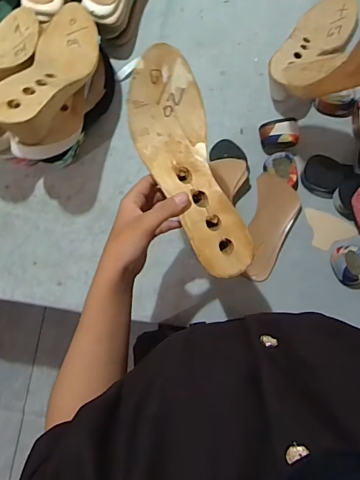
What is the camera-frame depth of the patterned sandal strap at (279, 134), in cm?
64.6
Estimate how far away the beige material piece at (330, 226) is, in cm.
65.0
